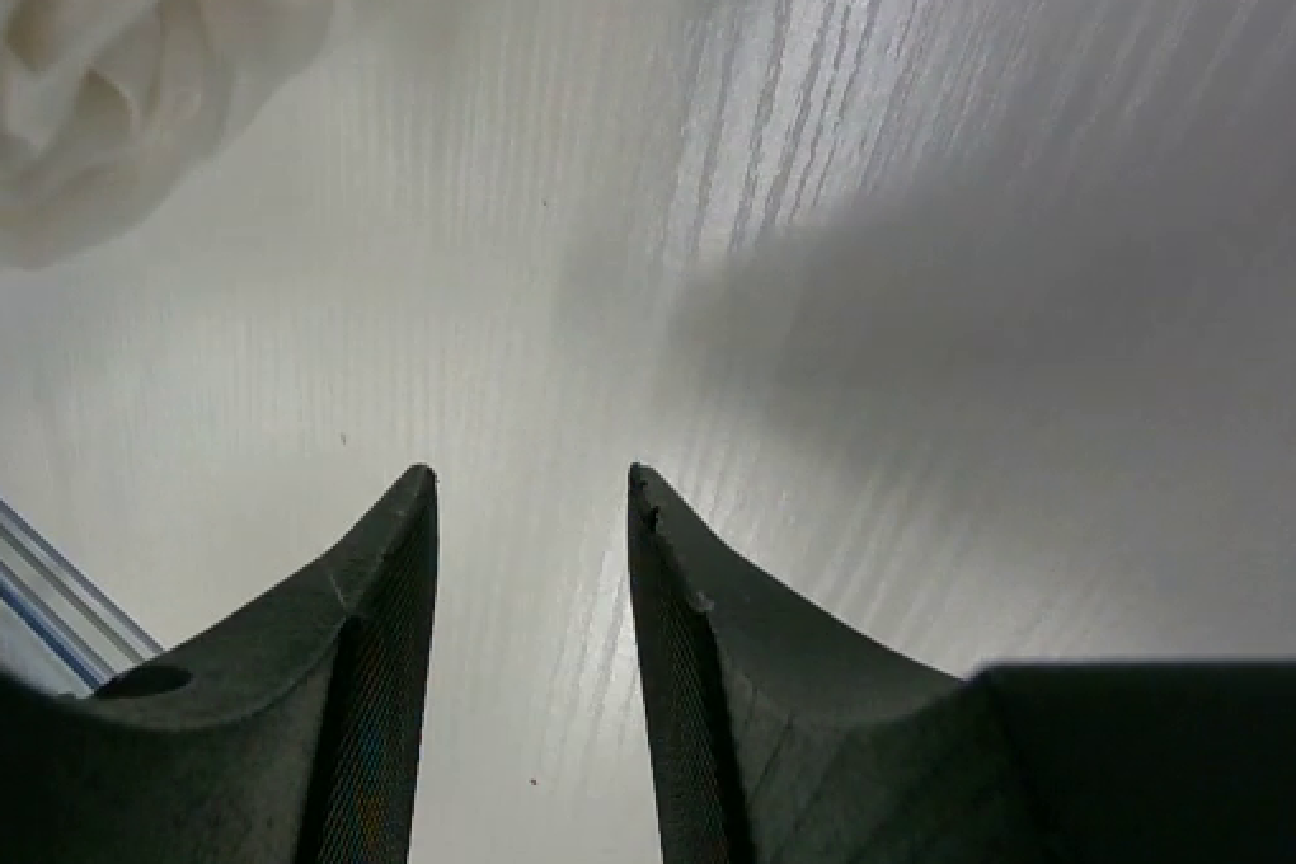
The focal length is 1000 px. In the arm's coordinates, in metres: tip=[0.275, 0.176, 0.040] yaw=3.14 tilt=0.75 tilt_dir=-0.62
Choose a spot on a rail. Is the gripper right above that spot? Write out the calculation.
Rail: pixel (13, 590)
Spot straight below the gripper: (648, 399)
Offset right in the image ≈ -0.328 m
Offset up in the image ≈ -0.210 m
Image right, in the arm's axes = (cos(yaw), sin(yaw)) = (cos(3.14), sin(3.14)) = (-1.000, 0.002)
Image up, in the arm's axes = (-sin(yaw), cos(yaw)) = (-0.002, -1.000)
Move = offset right × image right + offset up × image up = -0.328 × (-1.000, 0.002) + (-0.210) × (-0.002, -1.000) = (0.328, 0.209) m
New position = tip + move = (0.275, 0.176) + (0.328, 0.209) = (0.603, 0.385) m
Distance to move = √(0.328² + 0.209²) = 0.389 m
Lined up (within 0.02 m)? 0.389 ≥ 0.02, so no
